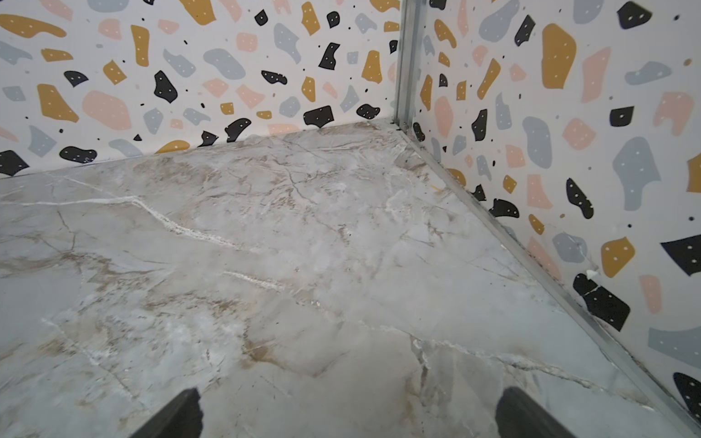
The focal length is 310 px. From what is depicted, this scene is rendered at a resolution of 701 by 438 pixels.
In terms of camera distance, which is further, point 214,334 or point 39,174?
point 39,174

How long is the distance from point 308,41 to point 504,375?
51.3cm

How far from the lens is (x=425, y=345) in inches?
10.00

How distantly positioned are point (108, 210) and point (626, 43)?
1.873ft

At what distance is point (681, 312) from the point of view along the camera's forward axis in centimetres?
25.4

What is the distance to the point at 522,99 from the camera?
36.9 cm

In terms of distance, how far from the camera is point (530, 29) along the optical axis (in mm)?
347

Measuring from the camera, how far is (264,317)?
27.5 centimetres

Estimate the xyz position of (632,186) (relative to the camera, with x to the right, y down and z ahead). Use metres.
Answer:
(0.252, -0.027, 0.276)

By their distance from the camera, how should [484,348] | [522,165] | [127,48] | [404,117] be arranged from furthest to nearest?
[404,117]
[127,48]
[522,165]
[484,348]

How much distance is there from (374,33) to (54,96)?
497 millimetres

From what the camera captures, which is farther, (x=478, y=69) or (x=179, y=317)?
(x=478, y=69)

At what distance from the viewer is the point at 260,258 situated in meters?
0.328

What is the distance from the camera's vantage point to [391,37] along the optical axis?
0.549 meters

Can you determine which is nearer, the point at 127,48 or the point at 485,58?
the point at 485,58

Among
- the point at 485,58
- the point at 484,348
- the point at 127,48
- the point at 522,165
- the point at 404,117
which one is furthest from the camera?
the point at 404,117

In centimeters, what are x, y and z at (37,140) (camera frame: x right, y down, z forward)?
(-48.2, -11.2, 47.5)

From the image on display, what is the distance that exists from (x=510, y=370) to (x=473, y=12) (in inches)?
16.31

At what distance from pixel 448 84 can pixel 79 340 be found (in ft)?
1.777

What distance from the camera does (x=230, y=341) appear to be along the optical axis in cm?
25.9

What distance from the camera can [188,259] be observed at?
32.7 centimetres

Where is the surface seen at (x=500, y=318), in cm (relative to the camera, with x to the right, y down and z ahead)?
(13.4, 8.3, 27.1)

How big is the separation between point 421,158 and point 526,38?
0.606 ft
